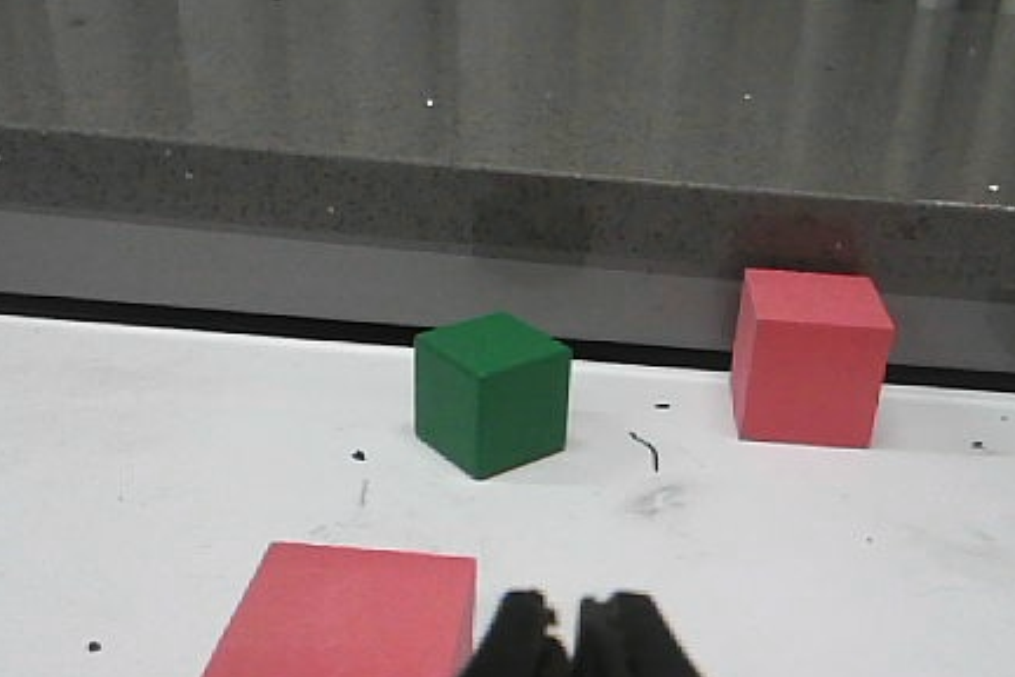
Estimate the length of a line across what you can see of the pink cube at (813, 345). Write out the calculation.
Physical size ≈ 7.9 cm
Opposite edges: (807, 442), (818, 273)
Apparent size = √((818 − 807)² + (442 − 273)²) = 169 px
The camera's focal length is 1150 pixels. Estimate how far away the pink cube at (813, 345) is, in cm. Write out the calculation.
Depth = focal length × physical size ÷ apparent size = 1150 × 7.9 ÷ 169 = 53.8 cm
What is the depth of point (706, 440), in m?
0.517
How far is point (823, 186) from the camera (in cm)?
54.7
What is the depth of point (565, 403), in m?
0.487
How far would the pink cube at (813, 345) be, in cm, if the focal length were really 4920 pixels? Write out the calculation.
Depth = focal length × physical size ÷ apparent size = 4920 × 7.9 ÷ 169 = 230.0 cm
